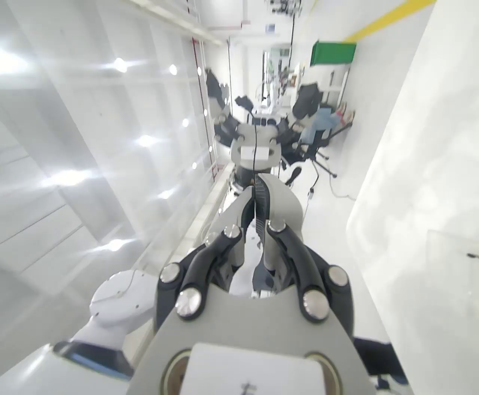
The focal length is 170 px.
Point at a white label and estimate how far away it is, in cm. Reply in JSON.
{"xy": [217, 369], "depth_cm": 4.2}
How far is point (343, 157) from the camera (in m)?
2.152
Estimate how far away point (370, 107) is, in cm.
161.6
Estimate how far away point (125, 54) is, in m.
3.623
